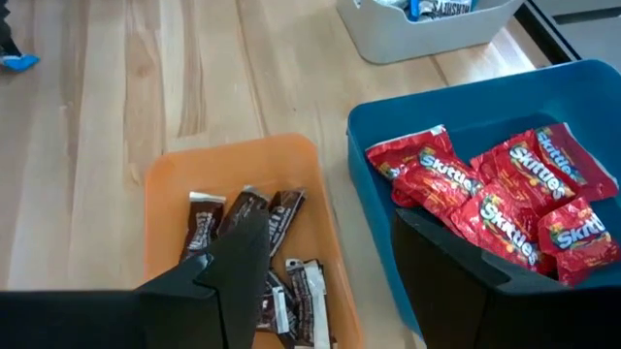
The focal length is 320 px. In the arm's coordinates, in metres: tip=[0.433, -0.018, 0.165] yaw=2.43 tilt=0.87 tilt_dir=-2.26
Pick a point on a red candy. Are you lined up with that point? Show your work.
Red candy: at (576, 240)
Spot straight below the gripper: (328, 292)
Gap right in the image ≈ 0.200 m
Gap up in the image ≈ 0.039 m
Image right, in the arm's axes = (cos(yaw), sin(yaw)) = (cos(2.43), sin(2.43)) = (-0.757, 0.653)
Image up, in the arm's axes = (-sin(yaw), cos(yaw)) = (-0.653, -0.757)
Move = gap right * image right + gap up * image up = 0.200 * (-0.757, 0.653) + 0.039 * (-0.653, -0.757) = (-0.177, 0.101) m
Goal = tip + move = (0.433, -0.018) + (-0.177, 0.101) = (0.256, 0.083) m
Distance to move = sqrt((-0.177)^2 + 0.101^2) = 0.204 m
Lined up (within 0.02 m)? 0.204 >= 0.02, so no
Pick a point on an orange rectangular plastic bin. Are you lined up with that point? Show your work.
Orange rectangular plastic bin: at (273, 163)
Spot straight below the gripper: (328, 292)
Gap right in the image ≈ -0.046 m
Gap up in the image ≈ 0.103 m
Image right, in the arm's axes = (cos(yaw), sin(yaw)) = (cos(2.43), sin(2.43)) = (-0.757, 0.653)
Image up, in the arm's axes = (-sin(yaw), cos(yaw)) = (-0.653, -0.757)
Move = gap right * image right + gap up * image up = -0.046 * (-0.757, 0.653) + 0.103 * (-0.653, -0.757) = (-0.032, -0.108) m
Goal = tip + move = (0.433, -0.018) + (-0.032, -0.108) = (0.401, -0.126) m
Distance to move = sqrt((-0.032)^2 + (-0.108)^2) = 0.113 m
Lined up (within 0.02 m)? 0.113 >= 0.02, so no
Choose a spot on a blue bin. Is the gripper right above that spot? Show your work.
Blue bin: at (488, 110)
Spot straight below the gripper: (328, 292)
Gap right in the image ≈ 0.162 m
Gap up in the image ≈ 0.170 m
Image right, in the arm's axes = (cos(yaw), sin(yaw)) = (cos(2.43), sin(2.43)) = (-0.757, 0.653)
Image up, in the arm's axes = (-sin(yaw), cos(yaw)) = (-0.653, -0.757)
Move = gap right * image right + gap up * image up = 0.162 * (-0.757, 0.653) + 0.170 * (-0.653, -0.757) = (-0.234, -0.023) m
Goal = tip + move = (0.433, -0.018) + (-0.234, -0.023) = (0.199, -0.041) m
Distance to move = sqrt((-0.234)^2 + (-0.023)^2) = 0.235 m
Lined up (within 0.02 m)? 0.235 >= 0.02, so no
